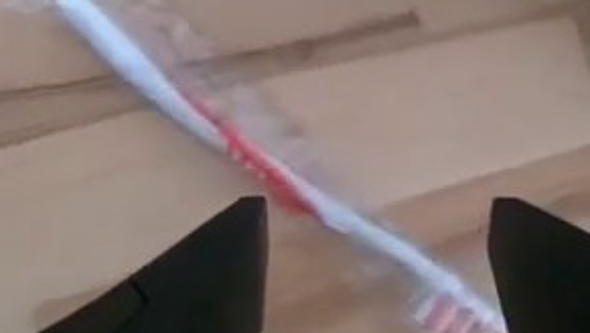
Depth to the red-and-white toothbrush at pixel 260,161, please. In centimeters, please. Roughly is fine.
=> 19 centimeters
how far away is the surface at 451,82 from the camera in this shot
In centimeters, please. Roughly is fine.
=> 20 centimeters
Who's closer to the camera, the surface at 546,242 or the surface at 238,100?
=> the surface at 546,242
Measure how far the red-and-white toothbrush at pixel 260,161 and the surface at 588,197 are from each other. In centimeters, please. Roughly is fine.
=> 10 centimeters
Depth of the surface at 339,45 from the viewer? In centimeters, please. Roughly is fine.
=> 19 centimeters
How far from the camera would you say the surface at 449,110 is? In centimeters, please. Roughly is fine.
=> 19 centimeters
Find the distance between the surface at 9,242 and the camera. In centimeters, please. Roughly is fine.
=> 18 centimeters
